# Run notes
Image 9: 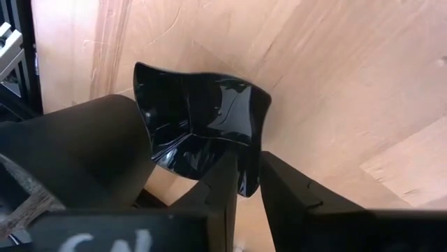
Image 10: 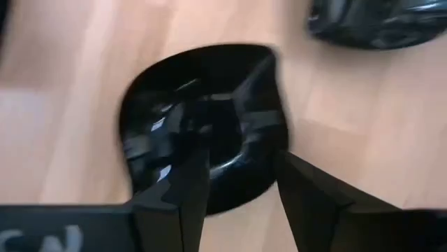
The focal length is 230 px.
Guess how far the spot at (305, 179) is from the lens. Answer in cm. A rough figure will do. 8
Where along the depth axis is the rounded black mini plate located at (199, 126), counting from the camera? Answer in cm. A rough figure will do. 13
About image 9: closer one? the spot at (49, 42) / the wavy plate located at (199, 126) wavy plate located at (199, 126)
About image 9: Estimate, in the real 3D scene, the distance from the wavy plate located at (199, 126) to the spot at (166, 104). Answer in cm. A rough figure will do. 3
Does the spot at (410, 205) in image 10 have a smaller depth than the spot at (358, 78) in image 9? No.
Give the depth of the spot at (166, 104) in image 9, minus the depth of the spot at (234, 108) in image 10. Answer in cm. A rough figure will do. 3
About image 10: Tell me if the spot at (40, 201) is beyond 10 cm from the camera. Yes.
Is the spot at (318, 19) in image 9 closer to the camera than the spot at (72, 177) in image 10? Yes.
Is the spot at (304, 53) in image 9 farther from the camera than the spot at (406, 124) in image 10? No.
